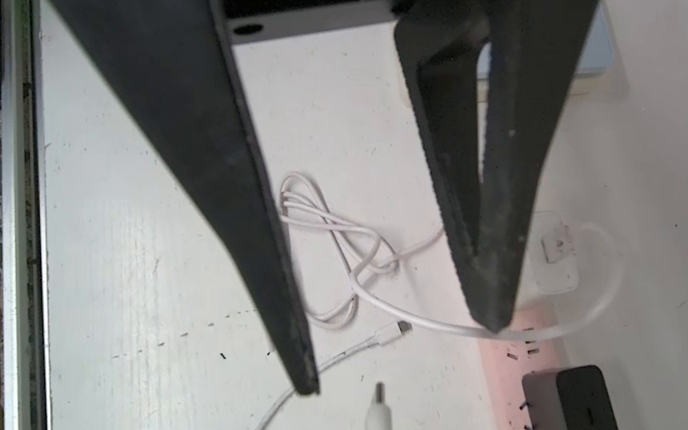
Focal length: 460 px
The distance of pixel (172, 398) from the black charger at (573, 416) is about 10 inches.
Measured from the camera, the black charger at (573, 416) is 9 inches away.
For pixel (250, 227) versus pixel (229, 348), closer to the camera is pixel (250, 227).
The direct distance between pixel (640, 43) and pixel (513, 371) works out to 12 inches.
